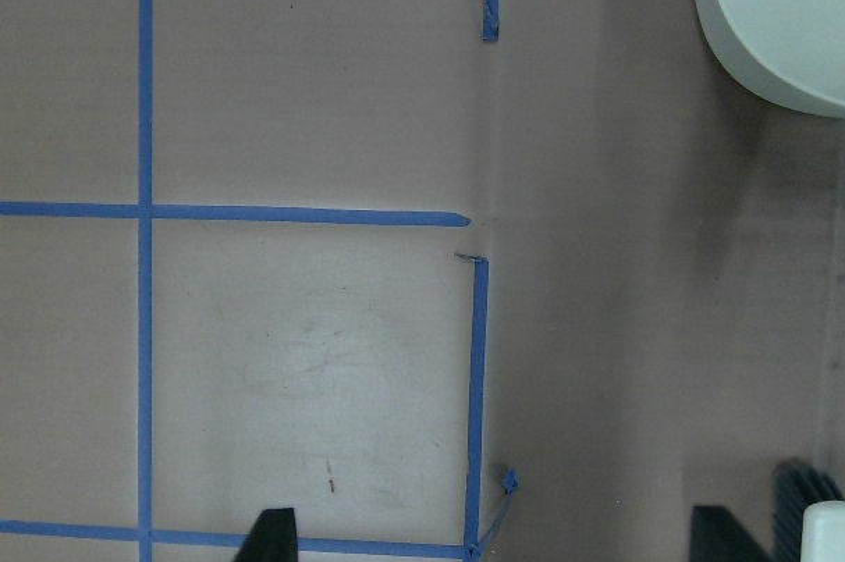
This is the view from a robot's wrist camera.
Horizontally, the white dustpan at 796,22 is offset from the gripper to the right.
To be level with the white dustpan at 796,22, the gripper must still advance 29.5 centimeters.
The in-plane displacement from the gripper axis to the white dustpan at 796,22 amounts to 21.7 centimeters to the right and 20.3 centimeters up.
